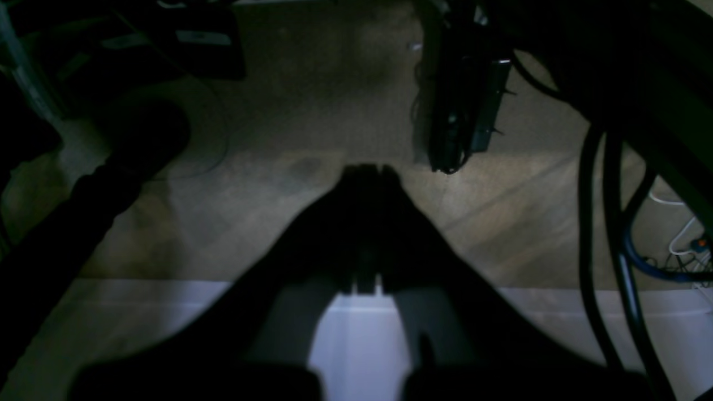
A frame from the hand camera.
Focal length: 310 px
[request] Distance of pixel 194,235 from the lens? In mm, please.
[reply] Estimated at 967 millimetres.
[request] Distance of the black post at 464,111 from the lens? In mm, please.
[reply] Estimated at 589 millimetres.
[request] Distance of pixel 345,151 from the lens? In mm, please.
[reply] Estimated at 735 millimetres.
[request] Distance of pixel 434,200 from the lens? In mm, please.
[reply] Estimated at 828 millimetres.
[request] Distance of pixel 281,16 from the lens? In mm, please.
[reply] Estimated at 552 millimetres.
